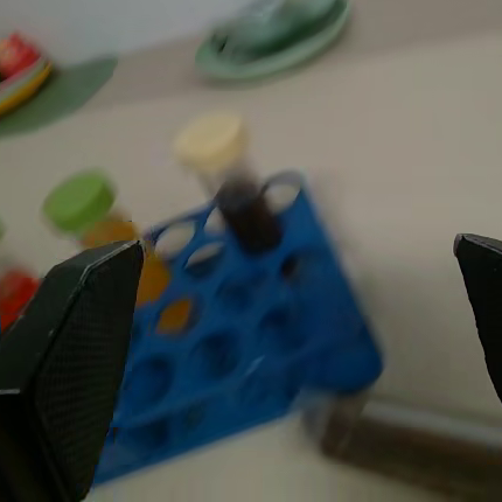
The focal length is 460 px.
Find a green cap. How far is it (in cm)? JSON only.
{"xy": [82, 199], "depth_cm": 20.7}
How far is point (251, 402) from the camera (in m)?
0.212
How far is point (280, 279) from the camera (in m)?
0.228
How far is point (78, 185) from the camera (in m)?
0.215
